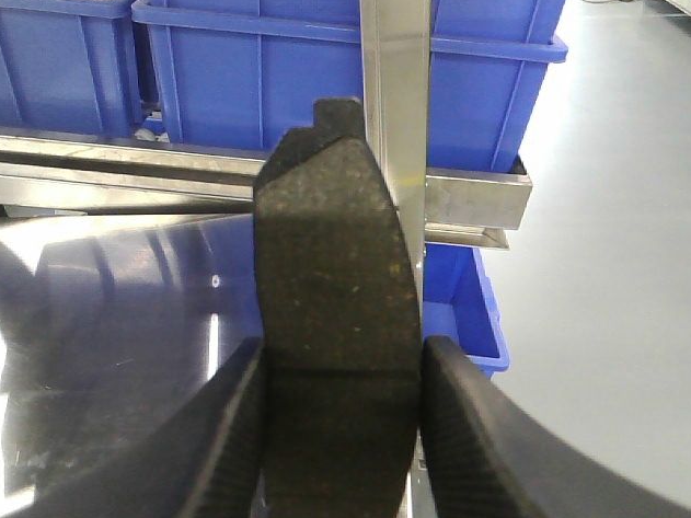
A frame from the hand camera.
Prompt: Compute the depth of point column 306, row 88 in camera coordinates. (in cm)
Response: 61.7 centimetres

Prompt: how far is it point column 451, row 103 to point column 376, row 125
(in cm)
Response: 13.5 centimetres

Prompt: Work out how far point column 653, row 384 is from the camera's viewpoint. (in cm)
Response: 144.9 centimetres

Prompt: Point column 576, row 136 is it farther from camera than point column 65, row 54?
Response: yes

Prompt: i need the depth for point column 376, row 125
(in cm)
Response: 54.3 centimetres

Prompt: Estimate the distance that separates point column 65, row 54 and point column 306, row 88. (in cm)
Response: 27.1 centimetres

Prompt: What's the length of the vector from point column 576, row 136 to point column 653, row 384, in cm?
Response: 144.8 centimetres

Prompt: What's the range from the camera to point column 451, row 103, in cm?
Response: 62.8 centimetres

